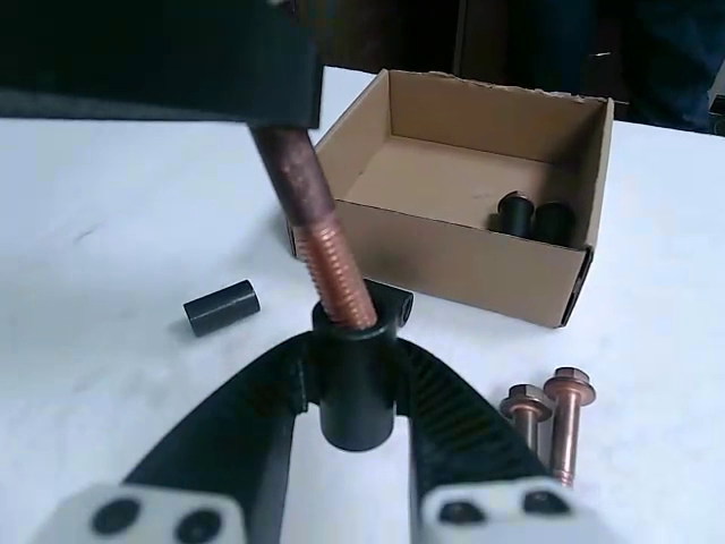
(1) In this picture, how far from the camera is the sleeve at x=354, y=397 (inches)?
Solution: 4.8 in, roughly.
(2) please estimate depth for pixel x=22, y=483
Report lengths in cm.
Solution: Around 20.2 cm.
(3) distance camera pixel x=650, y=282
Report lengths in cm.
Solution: Close to 28.0 cm.
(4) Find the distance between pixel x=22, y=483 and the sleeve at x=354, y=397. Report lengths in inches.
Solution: It's about 6.5 in.
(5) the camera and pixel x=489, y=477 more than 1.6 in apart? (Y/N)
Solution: Y
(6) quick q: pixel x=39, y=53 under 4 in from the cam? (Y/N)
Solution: Y
